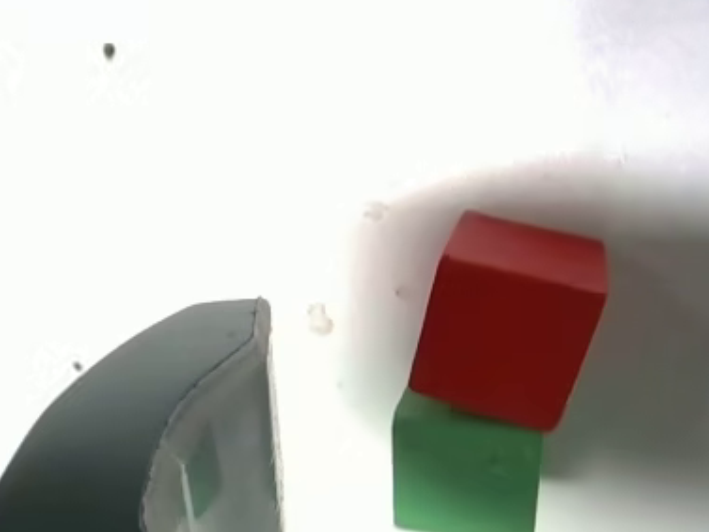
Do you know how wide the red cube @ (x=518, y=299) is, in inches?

1.6

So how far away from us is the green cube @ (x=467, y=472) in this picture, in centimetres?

20.3

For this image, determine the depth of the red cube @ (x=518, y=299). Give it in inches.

7.0

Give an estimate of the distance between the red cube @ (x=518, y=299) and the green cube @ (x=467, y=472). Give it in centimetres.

5.2

